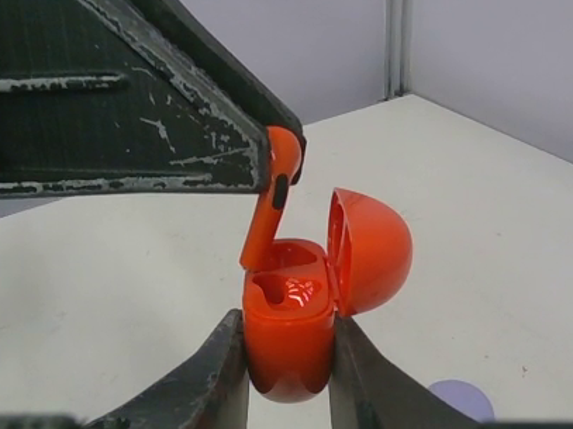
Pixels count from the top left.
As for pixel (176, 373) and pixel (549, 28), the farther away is pixel (549, 28).
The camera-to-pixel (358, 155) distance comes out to 0.706 metres.
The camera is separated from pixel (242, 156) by 0.115 metres.
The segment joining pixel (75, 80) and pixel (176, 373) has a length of 0.064 metres.
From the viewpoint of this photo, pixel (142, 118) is 0.117 metres away.
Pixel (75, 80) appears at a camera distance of 0.117 metres.
